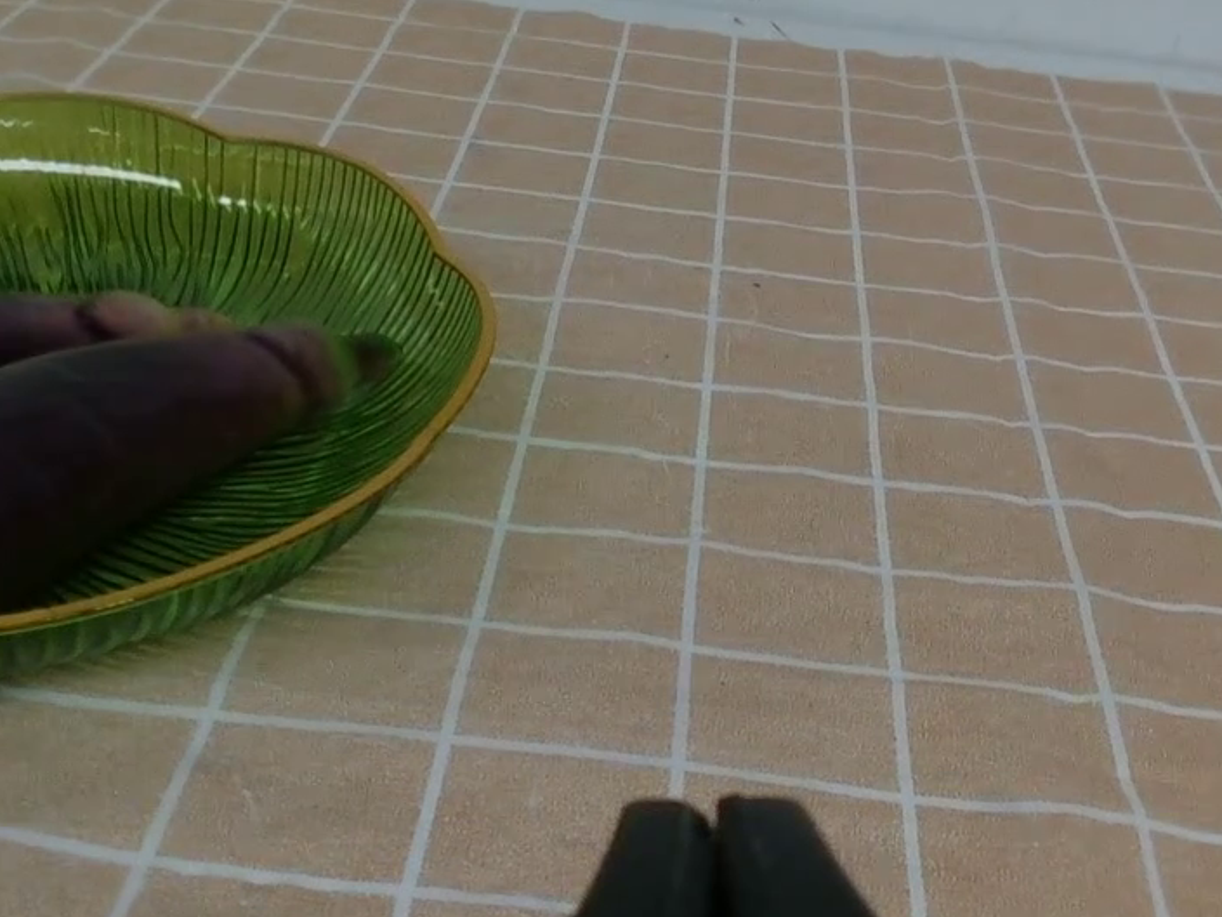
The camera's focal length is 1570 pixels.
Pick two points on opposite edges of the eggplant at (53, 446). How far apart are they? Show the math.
Actual span: about 4.1 cm
Edges: (24, 362), (92, 553)
Span in pixels = sqrt((92 - 24)^2 + (553 - 362)^2) = 203 px
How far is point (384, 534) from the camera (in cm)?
35.7
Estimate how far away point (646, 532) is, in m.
0.37
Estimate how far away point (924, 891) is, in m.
0.29
